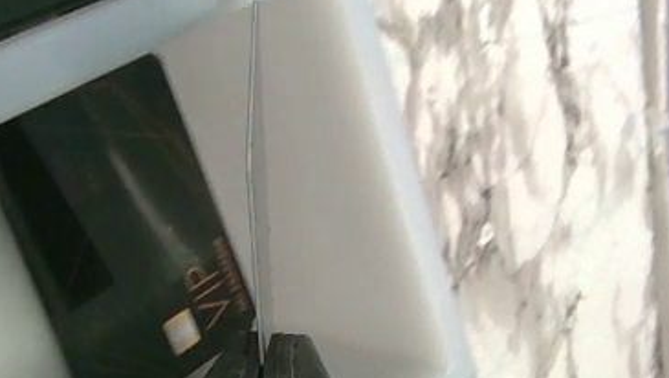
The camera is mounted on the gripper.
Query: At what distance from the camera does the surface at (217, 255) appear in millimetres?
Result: About 225 mm from the camera.
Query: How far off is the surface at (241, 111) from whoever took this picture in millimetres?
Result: Close to 204 mm.
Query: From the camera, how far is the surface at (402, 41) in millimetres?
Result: That's 297 mm.
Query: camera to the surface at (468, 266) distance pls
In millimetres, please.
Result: Roughly 330 mm from the viewpoint.
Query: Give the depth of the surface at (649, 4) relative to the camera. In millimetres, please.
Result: About 427 mm.
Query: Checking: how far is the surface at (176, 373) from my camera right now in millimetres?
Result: Around 220 mm.
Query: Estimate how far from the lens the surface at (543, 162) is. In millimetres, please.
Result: 363 mm from the camera.
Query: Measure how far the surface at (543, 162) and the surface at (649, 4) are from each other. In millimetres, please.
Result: Around 127 mm, point to point.
